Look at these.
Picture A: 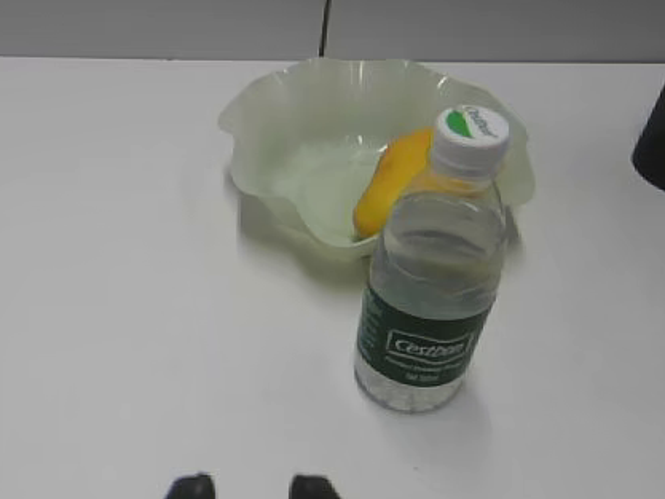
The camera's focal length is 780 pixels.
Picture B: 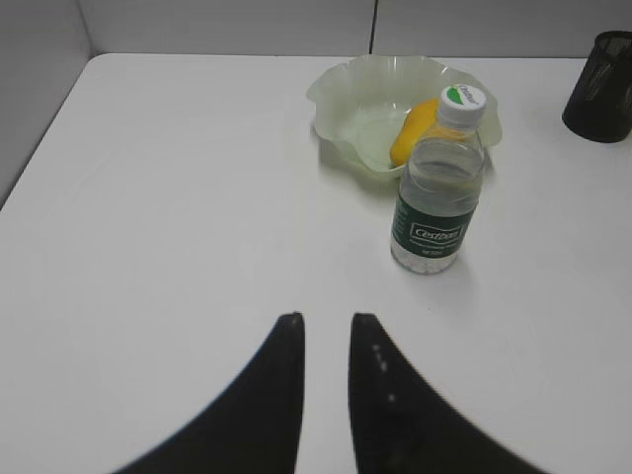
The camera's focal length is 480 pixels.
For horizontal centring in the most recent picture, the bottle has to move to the left.
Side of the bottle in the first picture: right.
